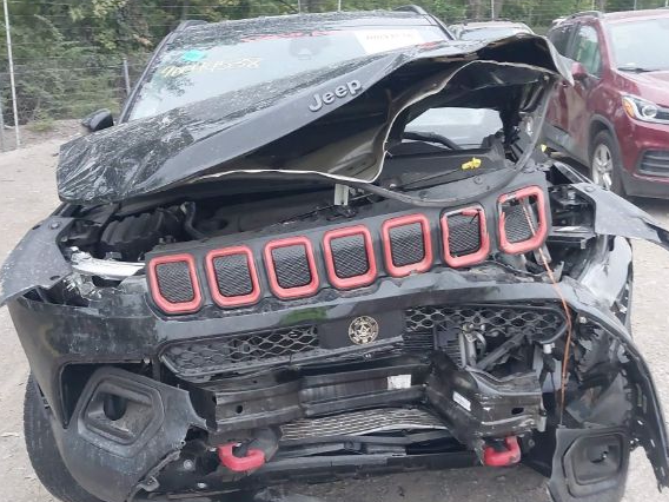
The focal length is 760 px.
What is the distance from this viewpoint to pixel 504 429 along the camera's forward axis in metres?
2.41

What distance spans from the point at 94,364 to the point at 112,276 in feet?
1.01

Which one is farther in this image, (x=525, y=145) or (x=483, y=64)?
(x=525, y=145)

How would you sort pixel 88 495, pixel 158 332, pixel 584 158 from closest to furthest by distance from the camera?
pixel 158 332, pixel 88 495, pixel 584 158

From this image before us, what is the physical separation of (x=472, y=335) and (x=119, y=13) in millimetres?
17222

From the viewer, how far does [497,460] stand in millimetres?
2553

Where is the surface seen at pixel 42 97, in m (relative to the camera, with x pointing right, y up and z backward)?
(-5.18, 2.73, -13.54)

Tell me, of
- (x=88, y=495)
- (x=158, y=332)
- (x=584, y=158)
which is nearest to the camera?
(x=158, y=332)

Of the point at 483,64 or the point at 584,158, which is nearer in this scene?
the point at 483,64

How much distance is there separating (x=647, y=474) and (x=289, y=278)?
1.85 m

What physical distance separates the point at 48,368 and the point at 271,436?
76cm

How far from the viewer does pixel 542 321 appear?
8.12 ft

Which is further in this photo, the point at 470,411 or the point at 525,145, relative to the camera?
the point at 525,145

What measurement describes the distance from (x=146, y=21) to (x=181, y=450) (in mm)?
17658

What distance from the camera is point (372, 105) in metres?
2.59

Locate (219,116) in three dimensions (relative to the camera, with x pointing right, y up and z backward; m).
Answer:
(-0.39, 0.46, -2.58)

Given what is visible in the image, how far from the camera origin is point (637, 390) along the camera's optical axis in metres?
2.50

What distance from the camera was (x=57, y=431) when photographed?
2563mm

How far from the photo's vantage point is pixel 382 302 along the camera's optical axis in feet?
7.45

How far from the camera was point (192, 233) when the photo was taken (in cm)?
283

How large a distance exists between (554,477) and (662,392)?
144 centimetres

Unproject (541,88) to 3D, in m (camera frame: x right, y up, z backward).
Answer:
(0.74, 0.58, -2.71)

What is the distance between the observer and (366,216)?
236 cm
